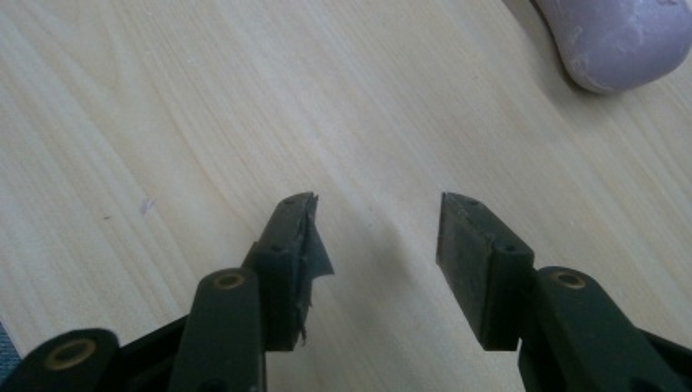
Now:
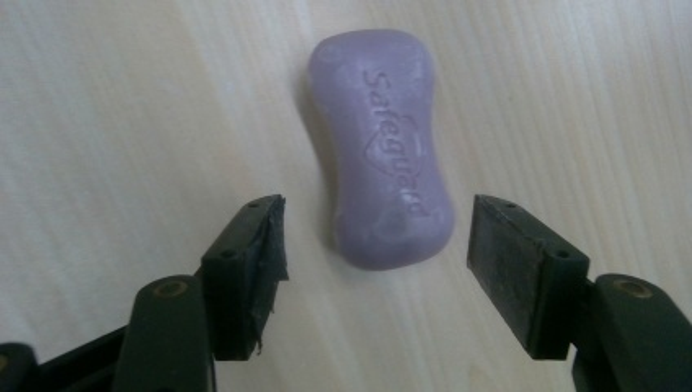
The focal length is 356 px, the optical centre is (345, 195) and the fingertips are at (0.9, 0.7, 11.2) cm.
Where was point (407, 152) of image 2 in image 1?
out of view
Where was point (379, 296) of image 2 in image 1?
[618, 140]
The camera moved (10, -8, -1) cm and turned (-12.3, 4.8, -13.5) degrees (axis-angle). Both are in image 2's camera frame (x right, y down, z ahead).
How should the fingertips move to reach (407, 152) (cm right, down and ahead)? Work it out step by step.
Match in image 1: out of view, so can't triangulate
Estimated depth: about 13.7 cm
Right of the camera = (x - centre x) * depth / focal length = (407 - 345) * 13.7 / 356 = 2.4 cm
Down from the camera = (y - centre y) * depth / focal length = (152 - 195) * 13.7 / 356 = -1.7 cm
Offset = (right, down, depth) - fingertips = (2.4, -1.7, 13.7) - (0.9, 0.7, 11.2) = (1.5, -2.4, 2.5) cm
Would the fingertips close on that exact spot? no
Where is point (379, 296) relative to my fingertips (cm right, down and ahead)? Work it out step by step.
Match in image 1: (618, 140)
Lens distortion: small
Corrected for the turn = (618, 140) rotated by (12.3, -4.8, 13.5) degrees = (596, 127)
Shift in x = 596 - 379 = 217 px
Pixels from centre = 596 - 345 = 251 px
Depth = (focal length * move right - pixels from centre * move ahead) / shift = (356 * 10 - 251 * (-1)) / 217 = (3560 - (-251)) / 217 = 3811 / 217 = 17.6 cm
Right of the camera = (x - centre x) * depth / focal length = (379 - 345) * 17.6 / 356 = 1.7 cm
Down from the camera = (y - centre y) * depth / focal length = (296 - 195) * 17.6 / 356 = 5.0 cm
Offset = (right, down, depth) - fingertips = (1.7, 5.0, 17.6) - (0.9, 0.7, 11.2) = (0.8, 4.3, 6.4) cm
Would the fingertips close on that exact spot? no
